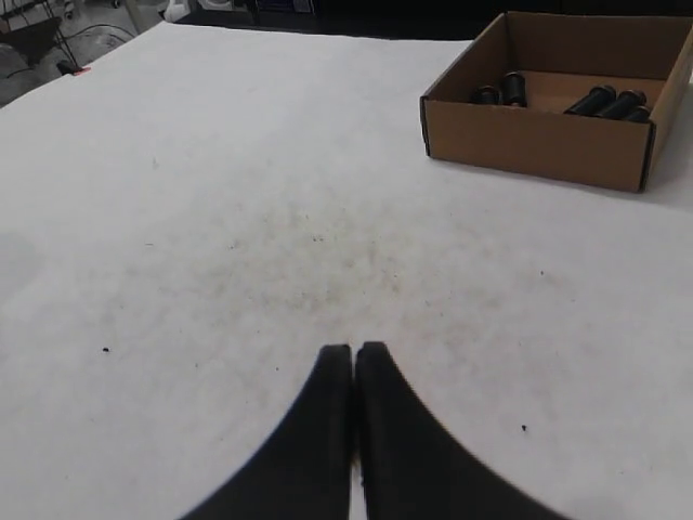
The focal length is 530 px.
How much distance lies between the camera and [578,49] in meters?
0.46

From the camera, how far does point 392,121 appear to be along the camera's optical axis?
0.47 metres

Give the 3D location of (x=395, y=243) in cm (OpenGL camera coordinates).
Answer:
(2.8, -0.4, -34.6)

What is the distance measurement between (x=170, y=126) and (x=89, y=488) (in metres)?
0.38

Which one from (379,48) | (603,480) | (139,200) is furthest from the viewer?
(379,48)

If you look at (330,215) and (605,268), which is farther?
(330,215)

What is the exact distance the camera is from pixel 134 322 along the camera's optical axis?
334 mm

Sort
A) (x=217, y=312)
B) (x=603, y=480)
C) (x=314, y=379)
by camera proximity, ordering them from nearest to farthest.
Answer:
(x=314, y=379) < (x=603, y=480) < (x=217, y=312)

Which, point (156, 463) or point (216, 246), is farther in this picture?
point (216, 246)

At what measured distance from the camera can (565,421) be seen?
0.23 m

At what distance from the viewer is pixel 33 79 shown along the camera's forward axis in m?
2.25

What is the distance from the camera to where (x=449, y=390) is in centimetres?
25.6

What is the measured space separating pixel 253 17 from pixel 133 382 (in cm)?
63.6

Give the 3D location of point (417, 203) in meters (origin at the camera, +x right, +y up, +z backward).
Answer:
(0.046, 0.024, -0.375)

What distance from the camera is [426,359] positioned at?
0.27 m

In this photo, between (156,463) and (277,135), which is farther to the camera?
(277,135)

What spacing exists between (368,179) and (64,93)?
1.594 feet

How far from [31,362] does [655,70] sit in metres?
0.50

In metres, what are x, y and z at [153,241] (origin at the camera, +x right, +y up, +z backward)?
(-0.149, -0.003, -0.398)

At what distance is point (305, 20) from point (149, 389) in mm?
594

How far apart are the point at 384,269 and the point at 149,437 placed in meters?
0.16

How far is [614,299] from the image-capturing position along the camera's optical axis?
27.9 cm

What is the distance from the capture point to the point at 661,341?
0.836 feet
